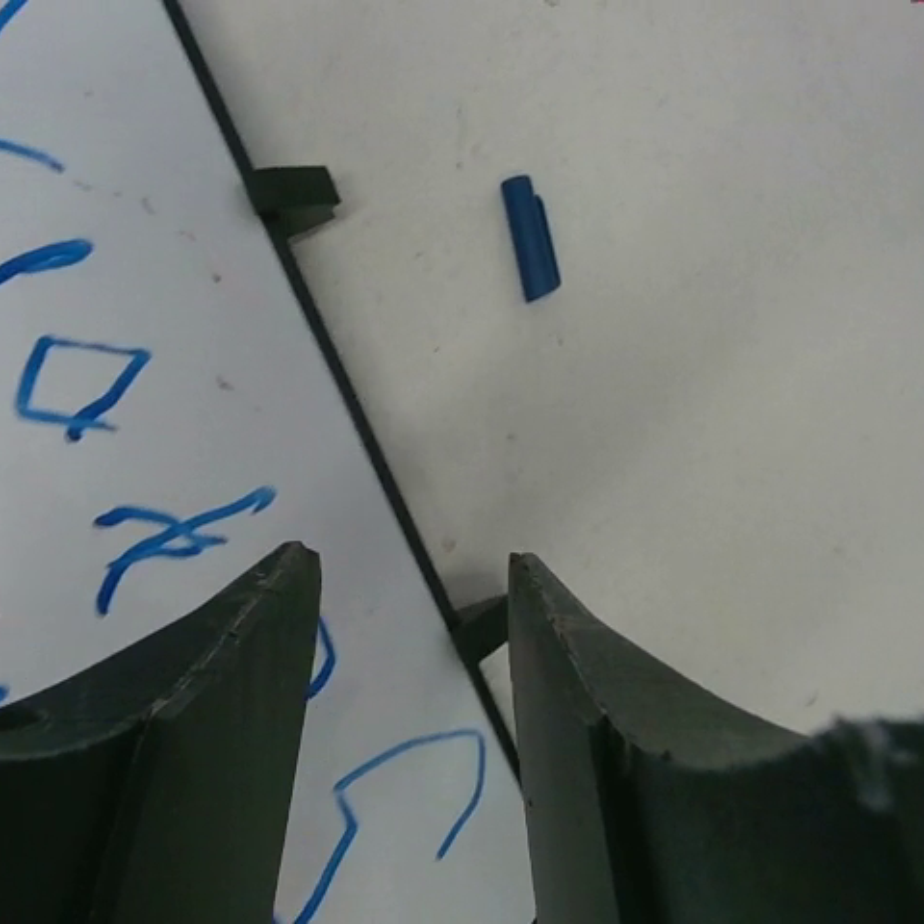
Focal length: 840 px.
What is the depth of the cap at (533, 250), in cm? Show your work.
Physical size ≈ 4.2 cm
Endpoints: (517, 175), (544, 297)
Size in the image = sqrt((544 - 517)^2 + (297 - 175)^2) = 125 px
Depth = focal length * physical size / size in the image = 840 * 4.2 / 125 = 28.2 cm
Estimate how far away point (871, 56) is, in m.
0.298
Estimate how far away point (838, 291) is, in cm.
30.2
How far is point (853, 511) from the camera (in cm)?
30.8
